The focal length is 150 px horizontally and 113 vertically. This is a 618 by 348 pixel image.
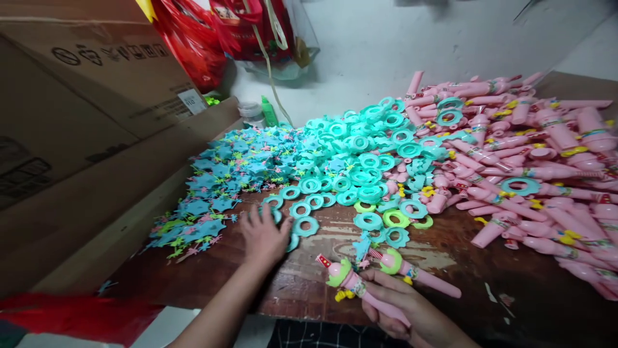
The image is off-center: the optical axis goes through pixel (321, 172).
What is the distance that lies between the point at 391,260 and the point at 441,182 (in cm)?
28.4

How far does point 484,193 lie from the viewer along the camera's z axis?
0.356 metres

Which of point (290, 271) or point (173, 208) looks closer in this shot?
point (290, 271)

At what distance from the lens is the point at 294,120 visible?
2.219 ft

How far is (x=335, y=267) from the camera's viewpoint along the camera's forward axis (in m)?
0.260

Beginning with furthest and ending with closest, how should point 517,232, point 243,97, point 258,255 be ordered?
point 243,97 → point 517,232 → point 258,255

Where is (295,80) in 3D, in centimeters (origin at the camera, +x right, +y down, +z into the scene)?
(-9.5, -44.6, 55.2)

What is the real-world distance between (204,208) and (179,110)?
36.4cm

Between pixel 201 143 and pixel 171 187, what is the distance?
32.3 cm

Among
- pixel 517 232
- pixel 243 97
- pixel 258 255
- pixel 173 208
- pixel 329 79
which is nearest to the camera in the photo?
pixel 258 255

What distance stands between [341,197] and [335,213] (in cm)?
5.8

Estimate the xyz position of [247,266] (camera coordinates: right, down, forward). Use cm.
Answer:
(-13.2, 22.4, 27.1)

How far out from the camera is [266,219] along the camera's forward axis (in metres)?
0.347

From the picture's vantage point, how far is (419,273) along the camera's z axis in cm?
27.6

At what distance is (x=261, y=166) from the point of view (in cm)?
37.6

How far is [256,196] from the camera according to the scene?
0.454 meters

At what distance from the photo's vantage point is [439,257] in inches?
12.62

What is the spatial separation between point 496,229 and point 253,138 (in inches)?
28.44

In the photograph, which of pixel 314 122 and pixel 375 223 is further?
pixel 314 122

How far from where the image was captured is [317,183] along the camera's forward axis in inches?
17.01

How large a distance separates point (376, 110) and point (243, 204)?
0.532 meters

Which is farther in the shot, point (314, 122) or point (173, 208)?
point (314, 122)

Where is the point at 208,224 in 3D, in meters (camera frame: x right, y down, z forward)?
(-0.265, 0.162, 0.353)
